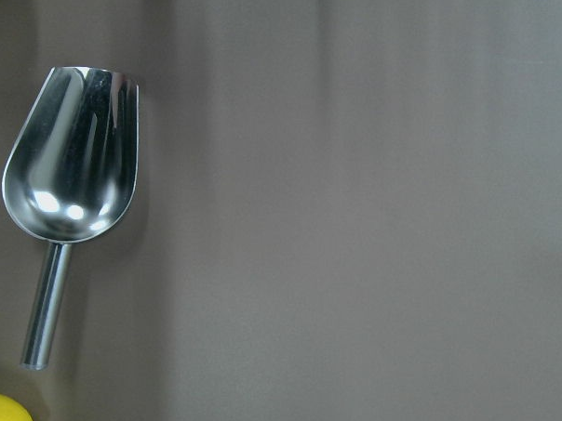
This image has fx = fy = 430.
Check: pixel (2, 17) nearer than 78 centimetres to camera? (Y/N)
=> Y.
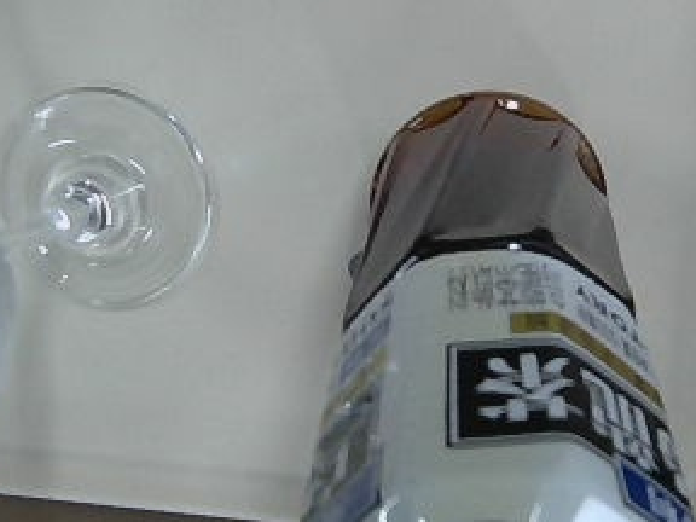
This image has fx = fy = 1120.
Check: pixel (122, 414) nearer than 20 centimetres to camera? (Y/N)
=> N.
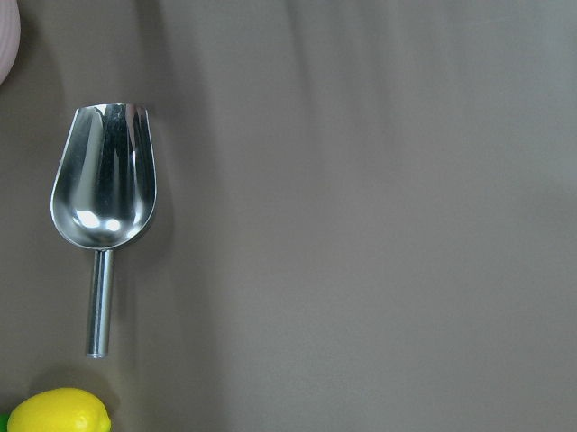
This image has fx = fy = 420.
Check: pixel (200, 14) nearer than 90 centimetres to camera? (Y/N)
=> Y.
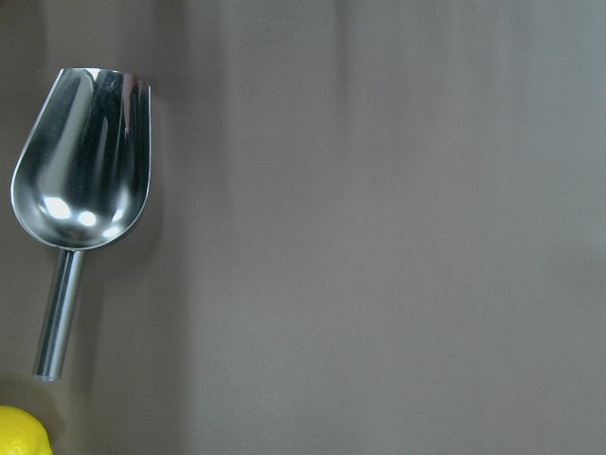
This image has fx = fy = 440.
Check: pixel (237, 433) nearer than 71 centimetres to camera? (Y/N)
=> Y.
